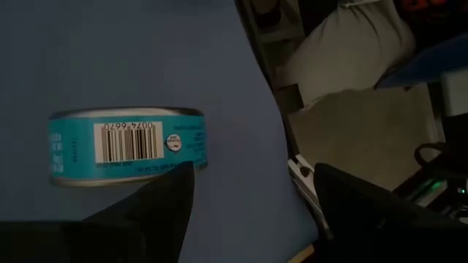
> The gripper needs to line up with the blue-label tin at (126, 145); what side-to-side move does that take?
That's 6.1 centimeters to the left.
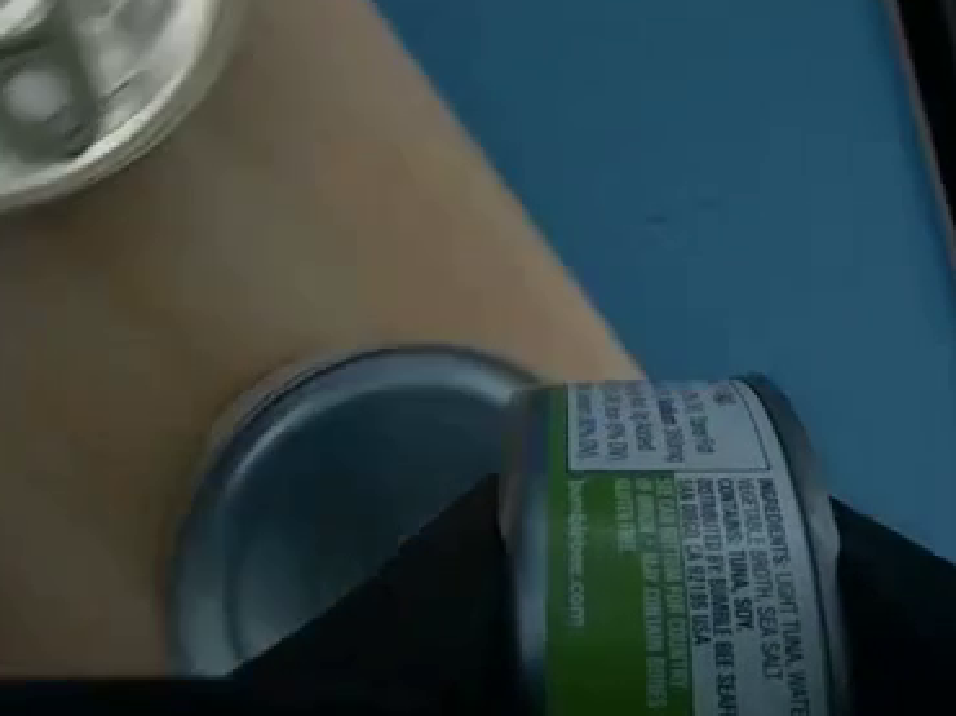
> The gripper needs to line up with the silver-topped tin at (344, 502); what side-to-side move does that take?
That's 4.7 centimeters to the left.
